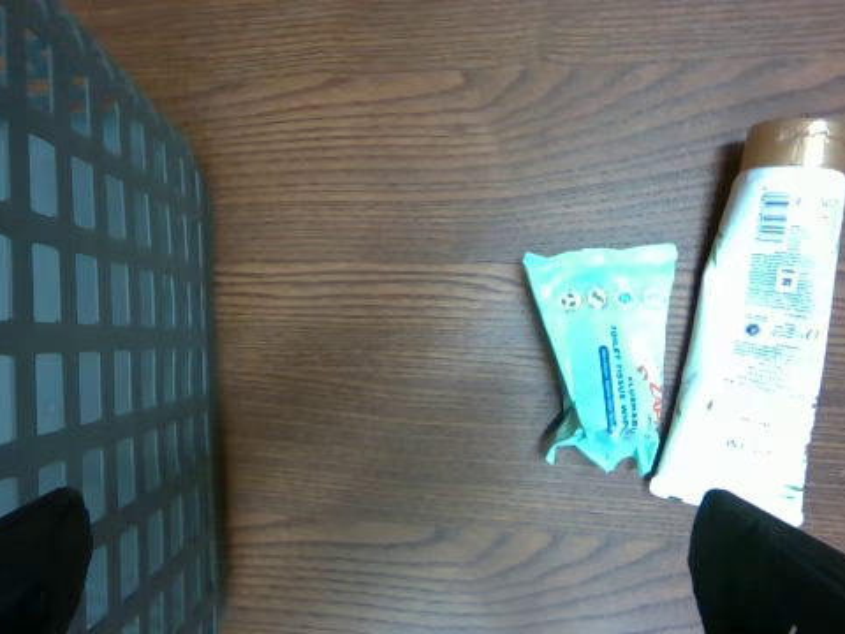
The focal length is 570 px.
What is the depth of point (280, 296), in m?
0.373
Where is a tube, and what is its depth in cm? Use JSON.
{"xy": [736, 449], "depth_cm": 30.6}
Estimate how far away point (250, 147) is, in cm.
37.8
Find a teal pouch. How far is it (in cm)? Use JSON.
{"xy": [599, 287], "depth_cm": 31.5}
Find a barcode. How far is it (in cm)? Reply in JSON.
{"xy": [775, 201], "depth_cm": 29.3}
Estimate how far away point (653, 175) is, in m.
0.340
